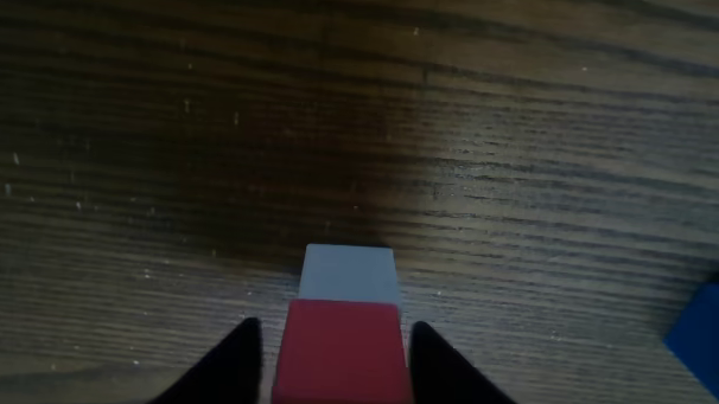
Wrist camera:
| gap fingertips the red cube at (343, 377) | 2.6 centimeters |
